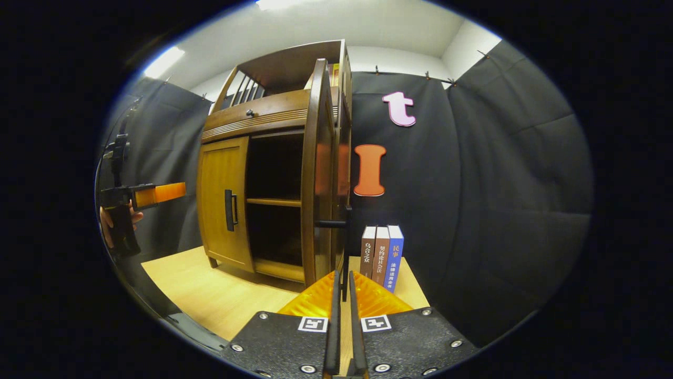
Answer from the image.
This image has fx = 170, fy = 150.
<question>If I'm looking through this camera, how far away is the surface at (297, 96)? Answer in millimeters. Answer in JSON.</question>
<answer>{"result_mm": 418}</answer>
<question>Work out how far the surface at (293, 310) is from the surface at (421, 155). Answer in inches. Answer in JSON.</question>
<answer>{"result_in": 38}</answer>
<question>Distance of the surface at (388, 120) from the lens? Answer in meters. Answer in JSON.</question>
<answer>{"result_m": 0.86}</answer>
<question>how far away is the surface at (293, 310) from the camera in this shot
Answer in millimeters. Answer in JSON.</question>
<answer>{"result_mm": 76}</answer>
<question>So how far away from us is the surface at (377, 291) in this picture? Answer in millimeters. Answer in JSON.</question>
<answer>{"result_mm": 100}</answer>
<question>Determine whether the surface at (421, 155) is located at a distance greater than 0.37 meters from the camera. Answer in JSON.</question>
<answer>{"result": true}</answer>
